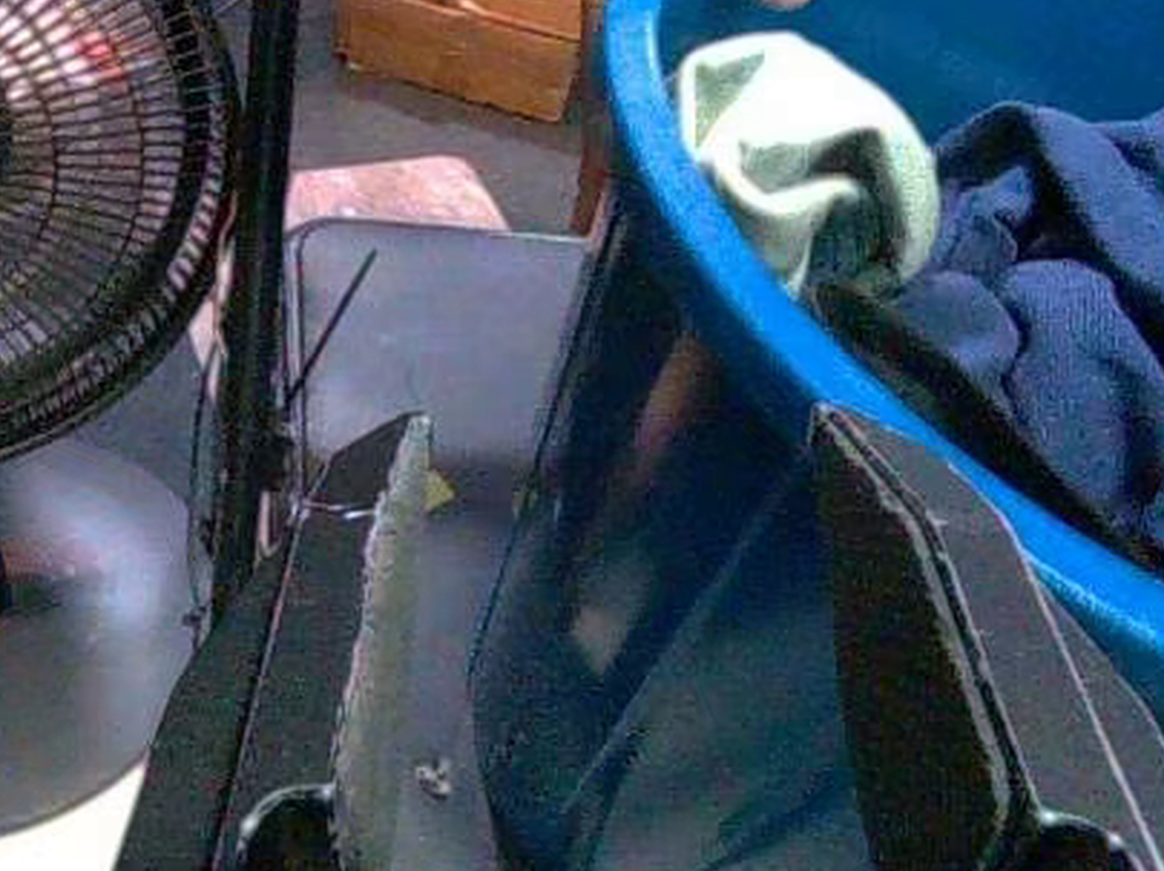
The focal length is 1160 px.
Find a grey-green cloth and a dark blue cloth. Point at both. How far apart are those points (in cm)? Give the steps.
Grey-green cloth: pixel (814, 156), depth ≈ 28.2 cm
Dark blue cloth: pixel (1159, 286), depth ≈ 29.5 cm
Offset in the image plane ≈ 9.7 cm
Depth offset = 29.5 − 28.2 = 1.3 cm
Total distance = √(offset in the image plane² + depth offset²) = √(9.7² + 1.3²) = 9.8 cm
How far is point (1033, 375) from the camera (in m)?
0.284
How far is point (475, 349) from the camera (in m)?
0.632
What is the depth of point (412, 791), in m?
0.451
